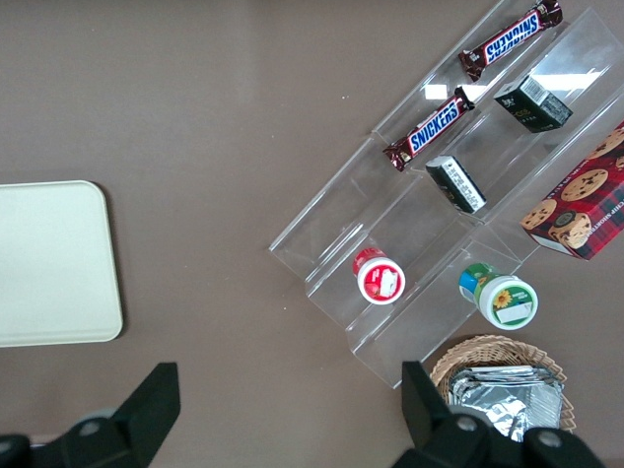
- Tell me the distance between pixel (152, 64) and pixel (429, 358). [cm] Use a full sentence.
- A straight line from pixel (152, 64) to pixel (429, 358) would be 61.7 centimetres long.
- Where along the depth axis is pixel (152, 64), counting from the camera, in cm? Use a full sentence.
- In camera coordinates, pixel (152, 64) has a depth of 56.1 centimetres.
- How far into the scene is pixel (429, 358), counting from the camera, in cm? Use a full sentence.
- The camera is separated from pixel (429, 358) by 64.2 centimetres.
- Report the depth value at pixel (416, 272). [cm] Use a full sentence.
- In camera coordinates, pixel (416, 272) has a depth of 59.9 centimetres.
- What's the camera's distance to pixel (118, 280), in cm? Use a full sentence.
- As far as I can tell, pixel (118, 280) is 61.5 centimetres from the camera.
